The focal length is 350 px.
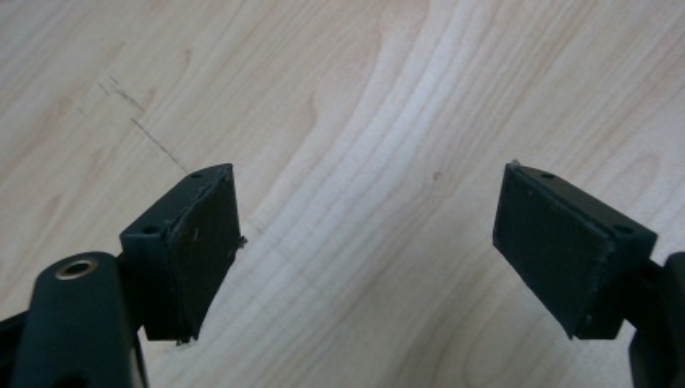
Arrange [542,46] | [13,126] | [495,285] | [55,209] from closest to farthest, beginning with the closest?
[495,285]
[542,46]
[55,209]
[13,126]

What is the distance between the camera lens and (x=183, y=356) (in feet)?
0.497

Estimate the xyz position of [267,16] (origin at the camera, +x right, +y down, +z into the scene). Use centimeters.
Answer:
(-4.5, -10.5, 20.6)

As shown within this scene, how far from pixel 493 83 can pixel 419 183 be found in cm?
5.6

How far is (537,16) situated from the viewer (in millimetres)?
158

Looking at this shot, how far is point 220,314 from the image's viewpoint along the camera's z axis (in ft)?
0.502

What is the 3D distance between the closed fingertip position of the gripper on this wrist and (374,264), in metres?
0.048

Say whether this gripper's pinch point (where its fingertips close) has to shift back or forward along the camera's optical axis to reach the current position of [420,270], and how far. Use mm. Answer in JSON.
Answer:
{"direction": "forward", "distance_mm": 28}

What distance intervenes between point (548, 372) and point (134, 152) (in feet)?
0.731

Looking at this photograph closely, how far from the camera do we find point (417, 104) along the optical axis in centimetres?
16.0

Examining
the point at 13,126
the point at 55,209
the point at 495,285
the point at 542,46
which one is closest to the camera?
the point at 495,285

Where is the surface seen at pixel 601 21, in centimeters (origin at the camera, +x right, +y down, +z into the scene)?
(11.1, -7.4, 14.8)

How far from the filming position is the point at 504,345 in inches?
4.76

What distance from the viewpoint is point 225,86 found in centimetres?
19.7

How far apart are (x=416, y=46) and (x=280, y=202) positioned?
0.100 meters

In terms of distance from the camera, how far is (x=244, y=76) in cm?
19.5

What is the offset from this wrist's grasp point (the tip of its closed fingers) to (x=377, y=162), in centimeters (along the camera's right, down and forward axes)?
(1.1, -0.9, 4.8)

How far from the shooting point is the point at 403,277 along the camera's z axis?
0.450ft

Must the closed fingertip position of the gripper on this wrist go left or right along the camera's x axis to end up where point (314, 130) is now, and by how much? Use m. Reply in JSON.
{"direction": "left", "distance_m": 0.019}

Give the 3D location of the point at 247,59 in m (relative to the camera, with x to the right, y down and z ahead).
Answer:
(-0.054, -0.077, 0.200)

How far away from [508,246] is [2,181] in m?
0.299

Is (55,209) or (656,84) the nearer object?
(656,84)

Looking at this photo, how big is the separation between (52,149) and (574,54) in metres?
0.296

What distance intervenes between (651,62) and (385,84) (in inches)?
4.18

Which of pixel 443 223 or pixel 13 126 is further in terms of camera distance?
pixel 13 126

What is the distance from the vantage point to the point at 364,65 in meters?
0.175
